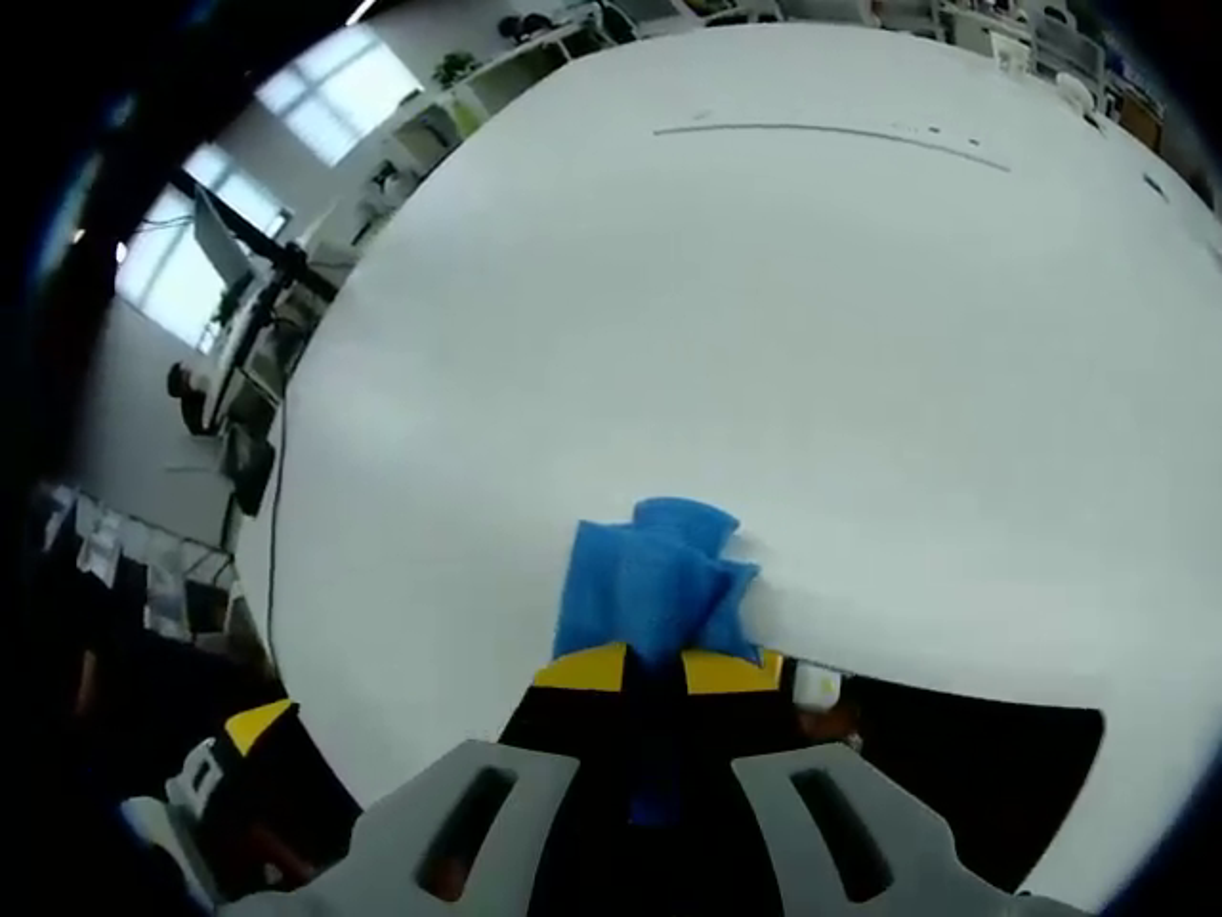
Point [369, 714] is 0.00 m above the table.
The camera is 0.14 m above the table.
